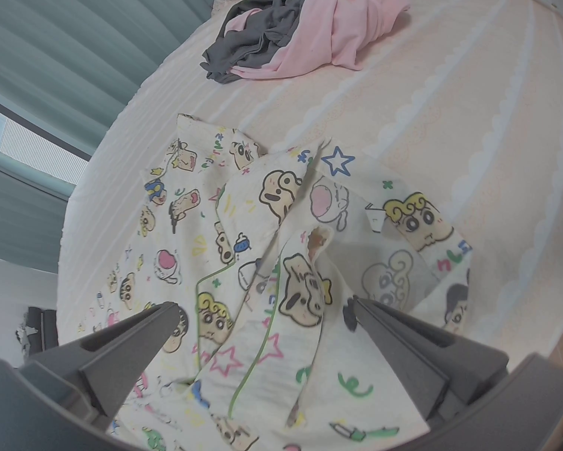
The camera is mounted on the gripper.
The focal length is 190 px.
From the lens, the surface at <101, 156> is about 61.5 centimeters away.
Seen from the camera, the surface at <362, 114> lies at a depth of 16.5 centimeters.
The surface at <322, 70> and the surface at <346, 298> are 25.5 centimeters apart.
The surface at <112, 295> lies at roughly 25.7 centimeters from the camera.
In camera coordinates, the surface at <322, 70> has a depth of 20.0 centimeters.
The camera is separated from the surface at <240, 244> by 17.2 centimeters.
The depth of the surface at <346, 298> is 12.9 centimeters.
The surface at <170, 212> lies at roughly 23.0 centimeters from the camera.
